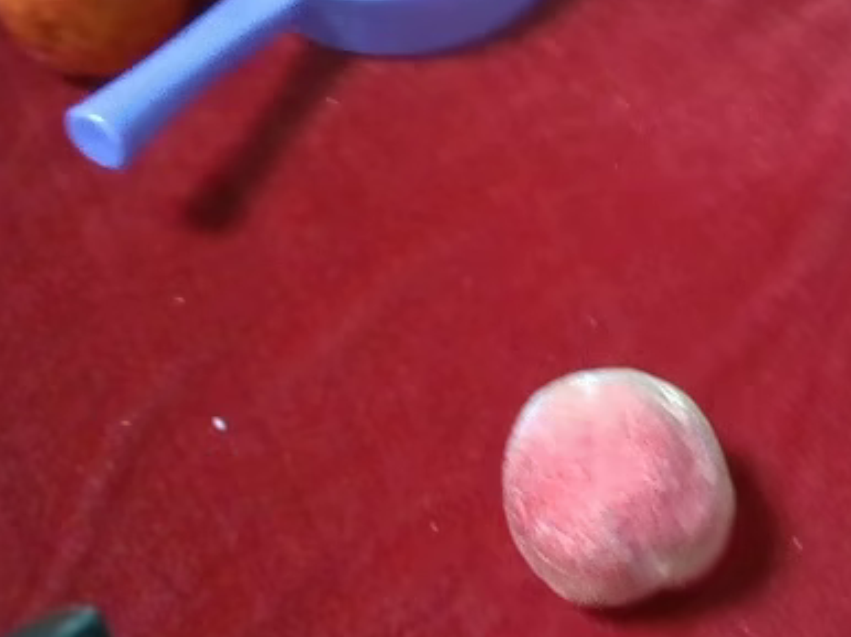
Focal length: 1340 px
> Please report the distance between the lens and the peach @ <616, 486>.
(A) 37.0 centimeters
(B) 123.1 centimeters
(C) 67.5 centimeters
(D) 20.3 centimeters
A
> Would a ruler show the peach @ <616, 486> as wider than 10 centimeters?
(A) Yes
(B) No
B
